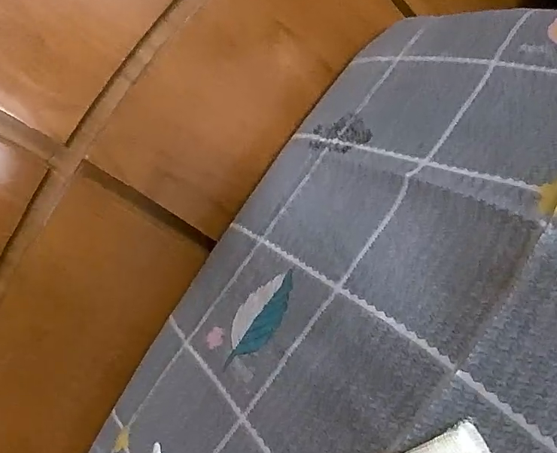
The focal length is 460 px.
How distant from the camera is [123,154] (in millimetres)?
412

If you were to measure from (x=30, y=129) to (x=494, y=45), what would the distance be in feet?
1.269

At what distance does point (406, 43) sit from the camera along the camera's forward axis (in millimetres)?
410

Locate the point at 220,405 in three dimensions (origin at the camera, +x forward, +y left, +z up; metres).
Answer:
(0.306, 0.041, -0.125)

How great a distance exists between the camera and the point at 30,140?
14.48 inches

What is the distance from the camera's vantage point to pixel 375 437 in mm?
211

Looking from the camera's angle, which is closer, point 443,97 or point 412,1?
point 443,97

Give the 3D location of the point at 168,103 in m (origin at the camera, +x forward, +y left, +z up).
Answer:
(0.424, 0.099, 0.121)

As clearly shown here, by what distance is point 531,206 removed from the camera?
0.734ft

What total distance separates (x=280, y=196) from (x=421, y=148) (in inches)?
5.44

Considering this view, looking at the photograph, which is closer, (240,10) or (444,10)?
(240,10)

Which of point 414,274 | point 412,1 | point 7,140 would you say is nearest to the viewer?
point 414,274

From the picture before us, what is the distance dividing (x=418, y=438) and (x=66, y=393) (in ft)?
1.199

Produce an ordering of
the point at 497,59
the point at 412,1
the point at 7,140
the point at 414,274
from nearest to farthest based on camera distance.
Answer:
1. the point at 414,274
2. the point at 497,59
3. the point at 7,140
4. the point at 412,1

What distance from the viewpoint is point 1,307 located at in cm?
37.3

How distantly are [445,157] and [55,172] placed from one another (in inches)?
12.54

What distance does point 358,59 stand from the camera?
45.4cm

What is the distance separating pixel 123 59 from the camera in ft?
1.299

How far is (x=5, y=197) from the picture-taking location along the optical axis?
1.193ft

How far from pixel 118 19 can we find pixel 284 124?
0.652ft

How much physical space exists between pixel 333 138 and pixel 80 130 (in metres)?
0.221

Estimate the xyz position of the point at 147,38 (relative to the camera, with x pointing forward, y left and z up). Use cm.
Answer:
(40.3, 11.6, 18.4)
